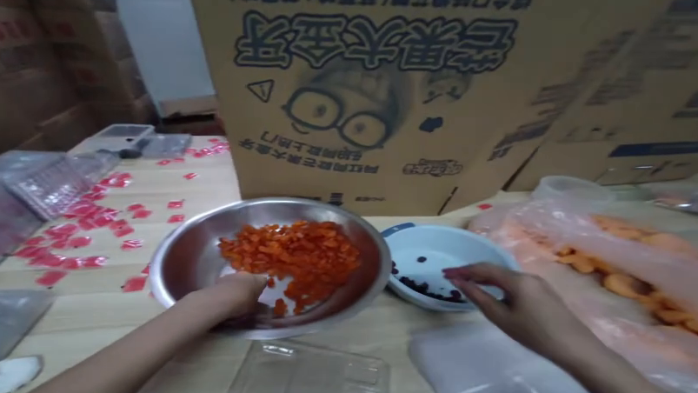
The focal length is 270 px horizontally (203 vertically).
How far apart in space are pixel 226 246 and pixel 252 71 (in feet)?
1.238

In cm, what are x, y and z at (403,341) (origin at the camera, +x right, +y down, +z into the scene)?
(8.3, 28.7, 37.7)

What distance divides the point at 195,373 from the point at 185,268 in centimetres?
19.2

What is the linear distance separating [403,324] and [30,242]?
0.781m

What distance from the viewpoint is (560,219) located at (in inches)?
20.50

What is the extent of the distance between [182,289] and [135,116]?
1.864m

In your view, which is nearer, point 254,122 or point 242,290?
point 242,290

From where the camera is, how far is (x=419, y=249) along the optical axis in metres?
0.569

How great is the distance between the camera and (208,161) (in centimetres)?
91.0

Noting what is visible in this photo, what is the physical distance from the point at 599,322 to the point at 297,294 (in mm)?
434

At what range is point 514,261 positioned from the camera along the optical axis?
1.647 ft

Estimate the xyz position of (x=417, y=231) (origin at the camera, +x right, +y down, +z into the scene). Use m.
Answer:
(0.140, 0.099, 0.585)

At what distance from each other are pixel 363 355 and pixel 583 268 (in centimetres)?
51.0

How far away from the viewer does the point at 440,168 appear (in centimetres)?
60.7

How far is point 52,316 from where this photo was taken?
1.120 feet

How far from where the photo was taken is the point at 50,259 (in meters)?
0.444

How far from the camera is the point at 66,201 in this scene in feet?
1.977

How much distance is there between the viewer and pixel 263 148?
1.711 feet

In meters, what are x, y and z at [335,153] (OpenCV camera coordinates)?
(-0.028, -0.100, 0.547)
